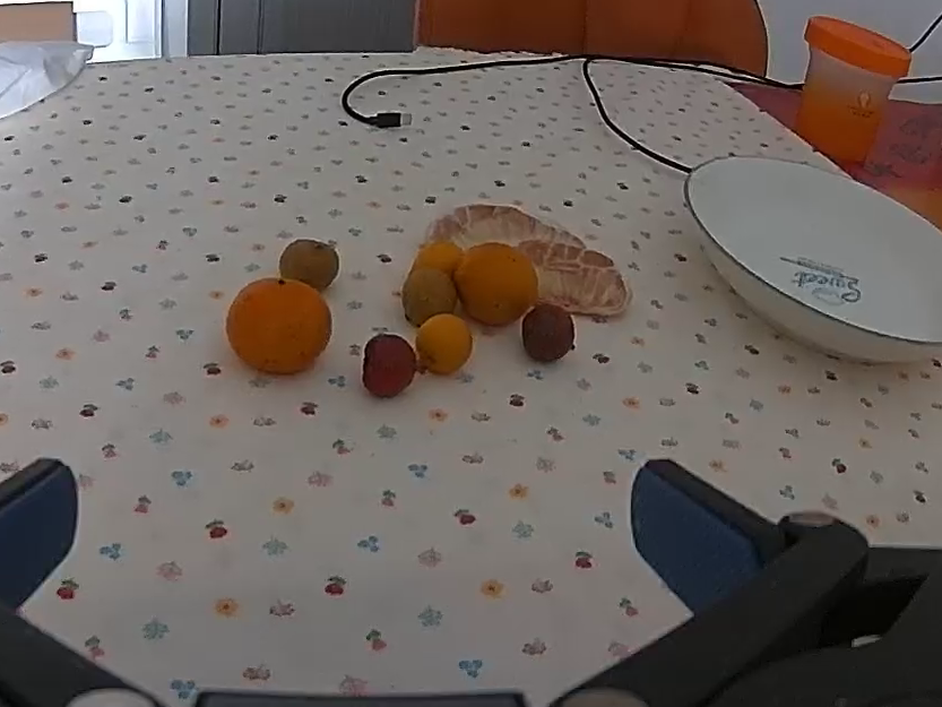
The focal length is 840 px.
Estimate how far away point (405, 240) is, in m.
0.455
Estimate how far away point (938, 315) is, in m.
0.409
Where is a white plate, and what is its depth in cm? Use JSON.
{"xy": [862, 279], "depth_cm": 45.5}
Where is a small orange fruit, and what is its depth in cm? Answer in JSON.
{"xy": [277, 325], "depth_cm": 33.9}
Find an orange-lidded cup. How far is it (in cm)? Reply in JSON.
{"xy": [855, 65], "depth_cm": 60.4}
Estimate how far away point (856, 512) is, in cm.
30.2
